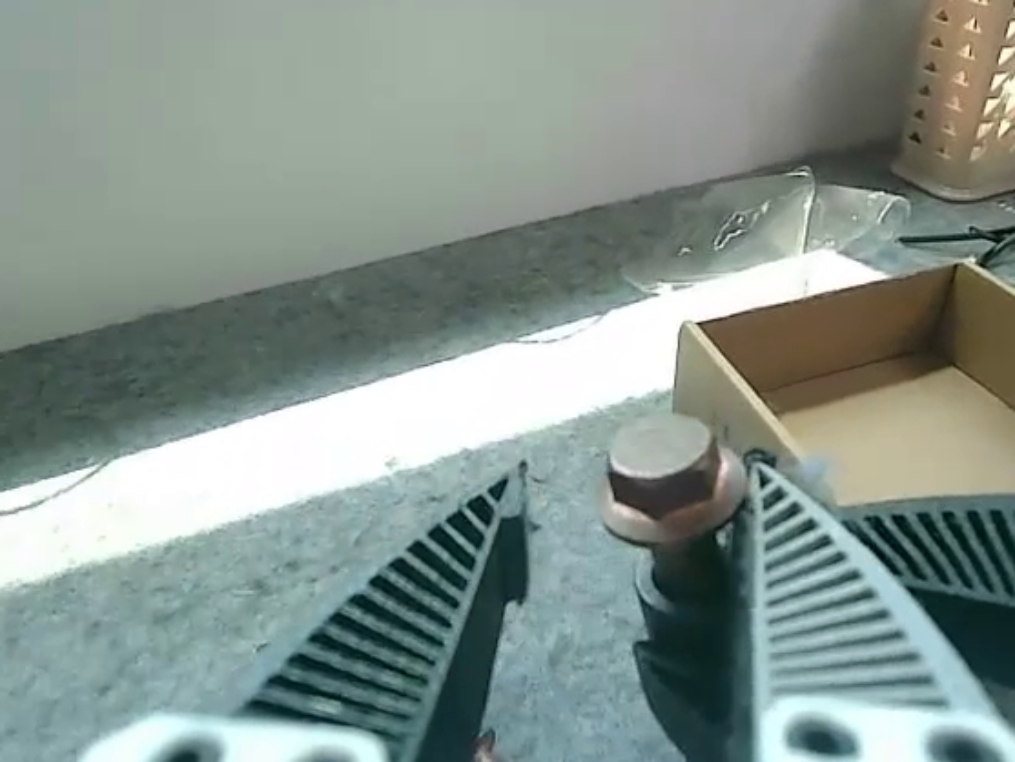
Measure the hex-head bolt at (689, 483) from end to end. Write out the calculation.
Actual size ≈ 1.9 cm
Opposite edges: (607, 472), (744, 491)
Size in pixels = √((744 - 607)² + (491 - 472)²) = 138 px
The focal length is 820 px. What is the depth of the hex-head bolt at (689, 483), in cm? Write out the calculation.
Distance from the camera = focal length · actual size / size in pixels = 820 · 1.9 / 138 = 11.3 cm
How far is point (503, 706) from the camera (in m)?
0.266
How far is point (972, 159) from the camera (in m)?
0.535
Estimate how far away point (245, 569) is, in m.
0.312
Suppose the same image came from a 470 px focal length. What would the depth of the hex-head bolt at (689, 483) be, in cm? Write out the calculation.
Distance from the camera = focal length · actual size / size in pixels = 470 · 1.9 / 138 = 6.5 cm
